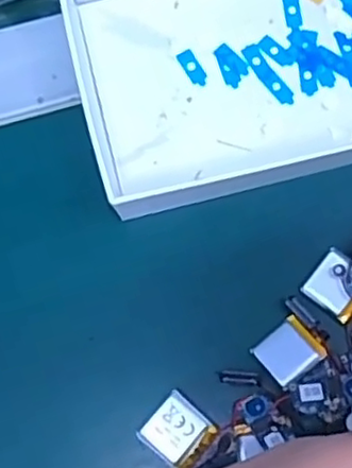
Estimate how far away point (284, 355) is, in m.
0.26
